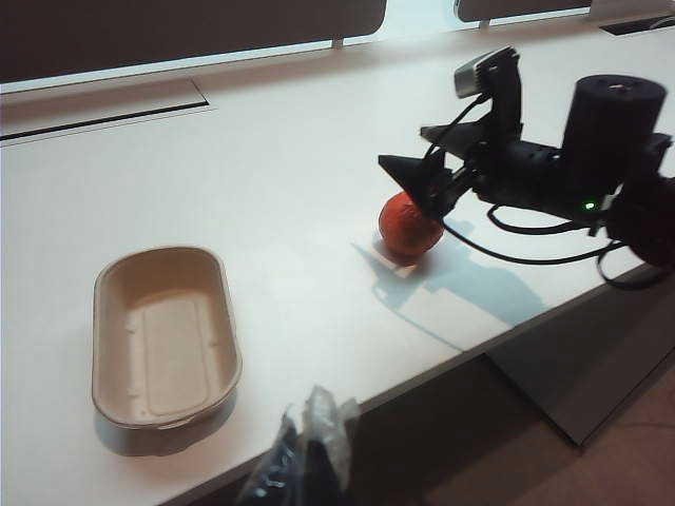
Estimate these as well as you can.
Query: If a printed copy of the photo were rotated by 180 degrees once, where would the oblong lunchbox @ column 164, row 343 be, right or left?
Result: right
Query: With columns numbered from the left edge, is the column shift that would bring the oblong lunchbox @ column 164, row 343 to the centre positive or negative?
Result: positive
